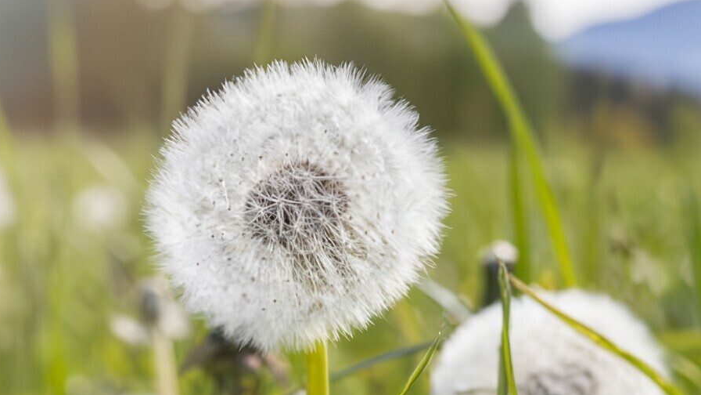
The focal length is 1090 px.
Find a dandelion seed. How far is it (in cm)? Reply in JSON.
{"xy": [295, 204], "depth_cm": 15.9}
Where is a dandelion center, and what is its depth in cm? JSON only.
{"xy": [301, 217], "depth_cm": 15.8}
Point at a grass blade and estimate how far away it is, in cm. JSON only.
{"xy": [523, 144], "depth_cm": 23.1}
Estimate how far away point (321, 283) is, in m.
0.16
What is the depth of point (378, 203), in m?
0.16
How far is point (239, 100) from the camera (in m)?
0.17
